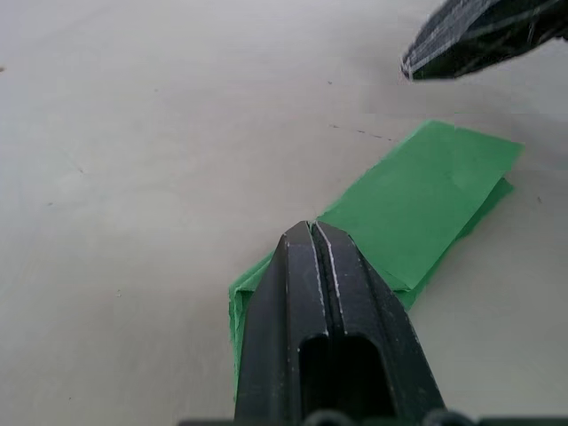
camera-to-green paper located at (417, 200) distance	0.114 m.
the green paper located at (417, 200) to pixel (439, 312) straight line	0.036 m.
measured depth of pixel (313, 85)	0.171 m.
pixel (439, 312) depth estimate	0.108 m.
depth at pixel (409, 253)	0.103 m.
pixel (360, 173) vs pixel (244, 88) farther	Pixel (244, 88).
